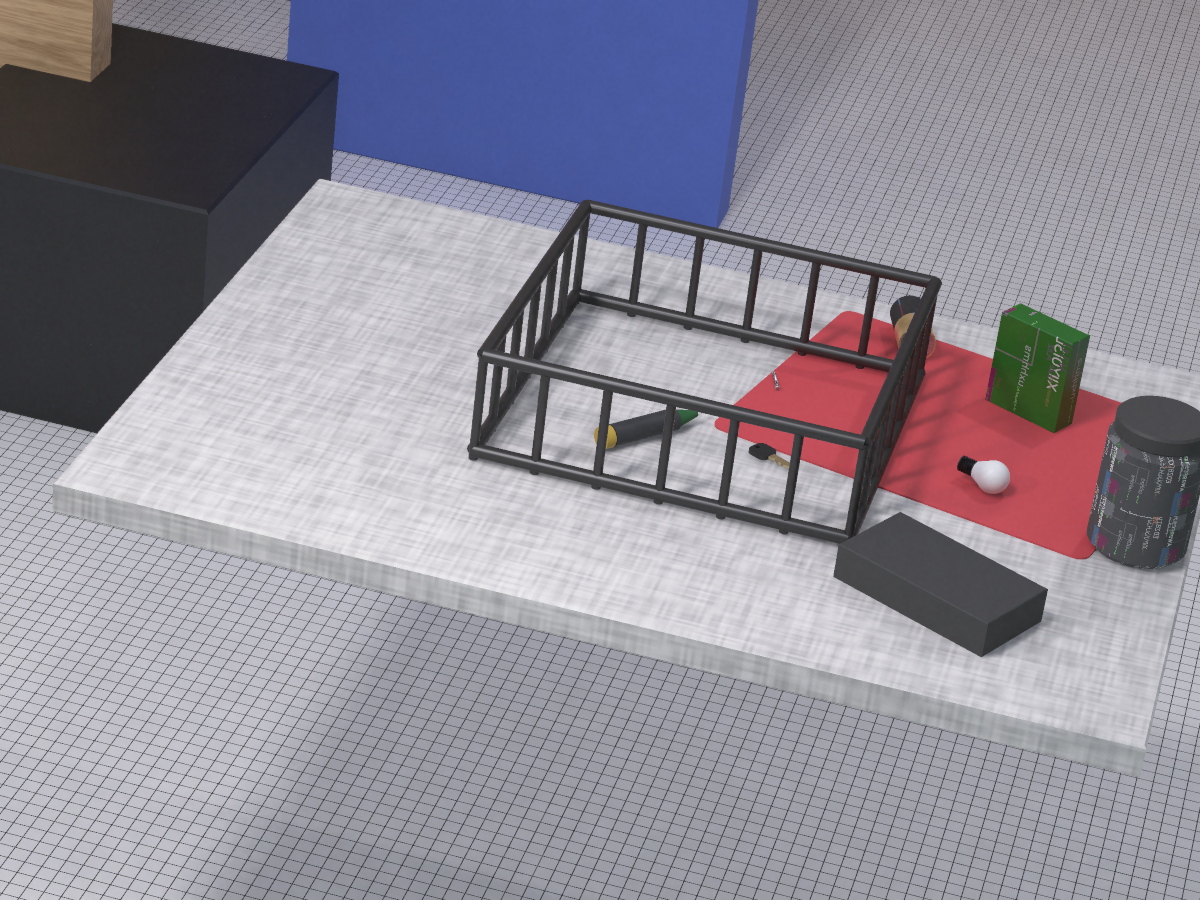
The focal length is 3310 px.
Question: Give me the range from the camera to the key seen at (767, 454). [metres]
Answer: 2.68

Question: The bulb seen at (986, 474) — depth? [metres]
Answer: 2.66

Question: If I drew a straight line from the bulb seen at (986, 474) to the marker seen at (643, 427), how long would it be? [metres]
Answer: 0.28

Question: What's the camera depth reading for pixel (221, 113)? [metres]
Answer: 3.94

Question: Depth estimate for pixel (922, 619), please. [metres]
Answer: 2.49

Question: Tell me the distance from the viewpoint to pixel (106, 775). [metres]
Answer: 3.31

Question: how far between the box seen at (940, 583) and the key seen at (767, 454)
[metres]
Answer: 0.25

